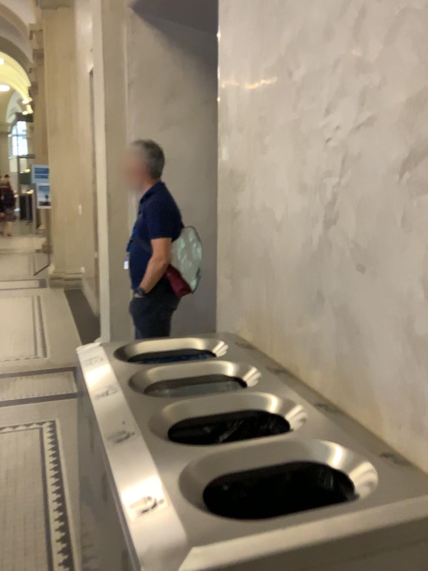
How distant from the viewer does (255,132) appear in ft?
5.84

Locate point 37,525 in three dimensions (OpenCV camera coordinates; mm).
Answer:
(-803, 1092, 2563)

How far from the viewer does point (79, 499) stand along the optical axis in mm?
2767

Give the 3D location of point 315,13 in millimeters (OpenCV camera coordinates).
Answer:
(259, -693, 1366)

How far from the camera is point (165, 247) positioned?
116 inches

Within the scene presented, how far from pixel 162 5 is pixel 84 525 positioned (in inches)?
116

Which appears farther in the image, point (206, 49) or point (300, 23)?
point (206, 49)

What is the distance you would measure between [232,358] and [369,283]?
737 millimetres

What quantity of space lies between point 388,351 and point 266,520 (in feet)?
1.47

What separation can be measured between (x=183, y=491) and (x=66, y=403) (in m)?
3.12

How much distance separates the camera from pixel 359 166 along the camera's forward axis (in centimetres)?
122

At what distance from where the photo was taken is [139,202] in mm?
2982

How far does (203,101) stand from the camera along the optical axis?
383 centimetres

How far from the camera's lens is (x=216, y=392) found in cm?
152

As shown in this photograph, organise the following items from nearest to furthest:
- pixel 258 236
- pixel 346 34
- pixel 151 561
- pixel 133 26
1. pixel 151 561
2. pixel 346 34
3. pixel 258 236
4. pixel 133 26

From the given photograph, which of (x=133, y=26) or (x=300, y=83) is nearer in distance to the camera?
(x=300, y=83)

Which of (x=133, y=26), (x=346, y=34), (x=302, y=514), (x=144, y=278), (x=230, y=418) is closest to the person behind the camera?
(x=302, y=514)

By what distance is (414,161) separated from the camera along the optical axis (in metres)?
1.04

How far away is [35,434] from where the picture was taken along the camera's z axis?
3.47 meters

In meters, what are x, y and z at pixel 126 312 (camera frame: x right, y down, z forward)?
(-0.66, 0.20, 4.13)

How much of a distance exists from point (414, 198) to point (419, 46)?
282 millimetres

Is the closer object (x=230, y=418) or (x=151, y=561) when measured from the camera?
(x=151, y=561)

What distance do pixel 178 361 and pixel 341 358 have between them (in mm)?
626
